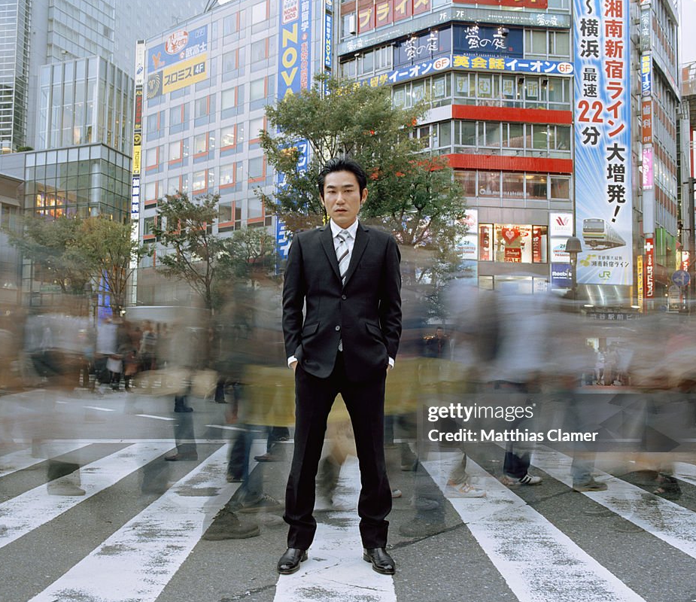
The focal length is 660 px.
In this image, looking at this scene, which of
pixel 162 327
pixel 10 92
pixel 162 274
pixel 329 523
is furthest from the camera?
pixel 10 92

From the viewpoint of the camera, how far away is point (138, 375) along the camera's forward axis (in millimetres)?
5909

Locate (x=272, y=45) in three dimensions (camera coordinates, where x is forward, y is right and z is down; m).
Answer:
(42.09, -4.76, -16.12)

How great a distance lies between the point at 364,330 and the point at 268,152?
1790 cm

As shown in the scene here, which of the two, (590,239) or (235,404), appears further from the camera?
(590,239)

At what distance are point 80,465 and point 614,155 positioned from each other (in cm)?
3102

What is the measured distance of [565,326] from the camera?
5.30 meters

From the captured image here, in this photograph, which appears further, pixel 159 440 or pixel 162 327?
pixel 159 440

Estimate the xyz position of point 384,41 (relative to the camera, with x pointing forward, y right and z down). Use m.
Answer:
(35.59, 1.92, -13.80)

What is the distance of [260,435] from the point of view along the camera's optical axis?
4.78 meters

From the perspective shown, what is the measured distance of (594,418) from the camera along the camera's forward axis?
4801 mm

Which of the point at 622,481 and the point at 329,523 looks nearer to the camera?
the point at 329,523

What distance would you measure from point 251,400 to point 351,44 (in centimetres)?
3547

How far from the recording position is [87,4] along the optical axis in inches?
3153

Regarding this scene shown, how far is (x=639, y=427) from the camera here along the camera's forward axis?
16.2 feet

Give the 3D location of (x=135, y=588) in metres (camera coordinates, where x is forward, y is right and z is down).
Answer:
(3.05, -0.99, 1.34)

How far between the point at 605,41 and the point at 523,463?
31911 millimetres

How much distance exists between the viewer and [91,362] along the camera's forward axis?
5491 millimetres

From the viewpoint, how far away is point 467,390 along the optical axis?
4.87 metres

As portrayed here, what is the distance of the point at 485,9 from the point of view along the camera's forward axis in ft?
111

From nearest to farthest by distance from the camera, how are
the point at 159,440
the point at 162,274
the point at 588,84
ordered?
the point at 162,274
the point at 159,440
the point at 588,84

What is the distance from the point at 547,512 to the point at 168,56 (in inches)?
2034

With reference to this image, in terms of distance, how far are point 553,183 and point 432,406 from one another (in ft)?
103
